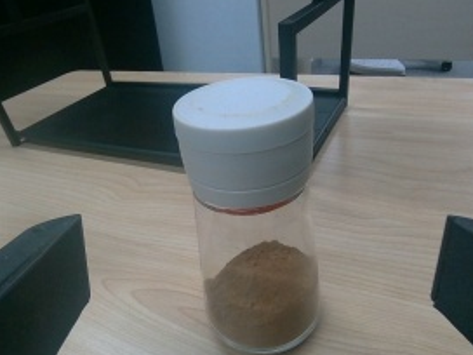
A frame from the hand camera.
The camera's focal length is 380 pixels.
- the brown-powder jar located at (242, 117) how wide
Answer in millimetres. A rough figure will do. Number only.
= 57
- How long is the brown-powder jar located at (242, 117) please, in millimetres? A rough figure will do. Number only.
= 156
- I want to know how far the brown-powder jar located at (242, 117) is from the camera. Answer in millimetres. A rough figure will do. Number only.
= 157
